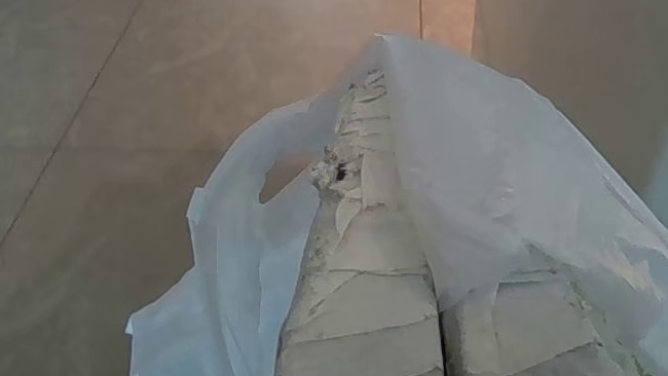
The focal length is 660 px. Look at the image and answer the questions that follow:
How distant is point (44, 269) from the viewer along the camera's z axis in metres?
0.95

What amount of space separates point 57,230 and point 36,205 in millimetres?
72

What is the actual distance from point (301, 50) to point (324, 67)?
0.258 ft

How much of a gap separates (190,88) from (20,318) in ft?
1.63

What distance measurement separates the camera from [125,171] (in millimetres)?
1073

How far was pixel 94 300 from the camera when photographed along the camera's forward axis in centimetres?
90.5

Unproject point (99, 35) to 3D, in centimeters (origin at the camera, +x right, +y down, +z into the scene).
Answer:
(-48.4, -31.5, 135.8)

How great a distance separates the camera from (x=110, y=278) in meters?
0.93

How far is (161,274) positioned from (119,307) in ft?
0.22

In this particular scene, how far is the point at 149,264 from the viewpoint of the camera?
94.1cm

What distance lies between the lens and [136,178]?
106.1 centimetres

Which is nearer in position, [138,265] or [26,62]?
[138,265]

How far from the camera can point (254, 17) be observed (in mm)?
1373

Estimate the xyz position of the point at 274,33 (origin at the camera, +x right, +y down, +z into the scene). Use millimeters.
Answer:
(-121, -314, 1331)

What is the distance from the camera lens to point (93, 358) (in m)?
0.85
